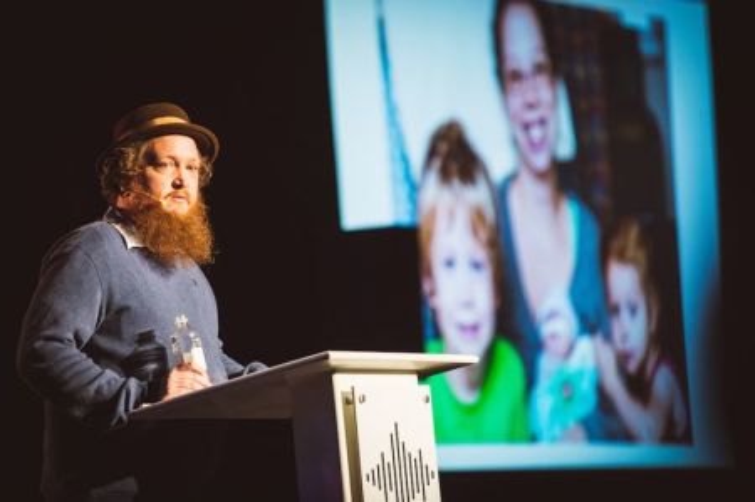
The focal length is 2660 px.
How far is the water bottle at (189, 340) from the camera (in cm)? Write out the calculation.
Endpoints: (184, 314), (199, 371)
True size: about 14.3 cm
Apparent size = sqrt((199 - 184)^2 + (371 - 314)^2) = 59 px
Distance = focal length * true size / apparent size = 2660 * 14.3 / 59 = 644.7 cm
